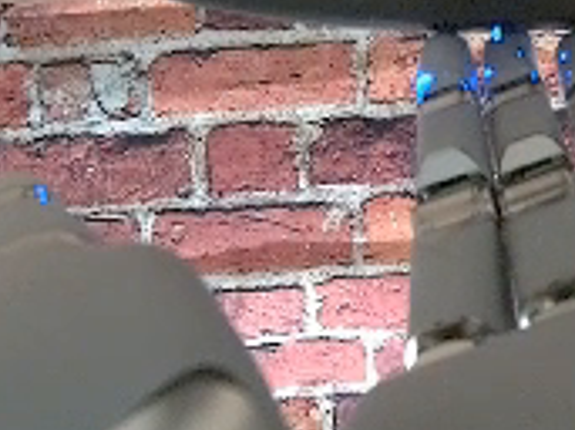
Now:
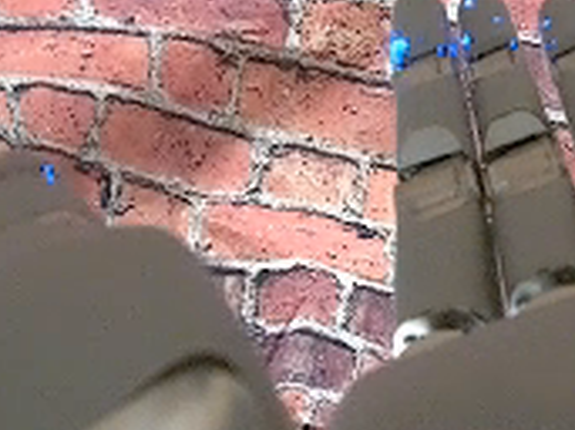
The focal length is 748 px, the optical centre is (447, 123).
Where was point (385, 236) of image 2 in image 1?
out of view
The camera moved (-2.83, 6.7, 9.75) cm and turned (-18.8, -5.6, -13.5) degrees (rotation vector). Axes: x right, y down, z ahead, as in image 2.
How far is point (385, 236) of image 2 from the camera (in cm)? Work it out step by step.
Same point in image 1: out of view, so can't triangulate
Depth: about 74.0 cm
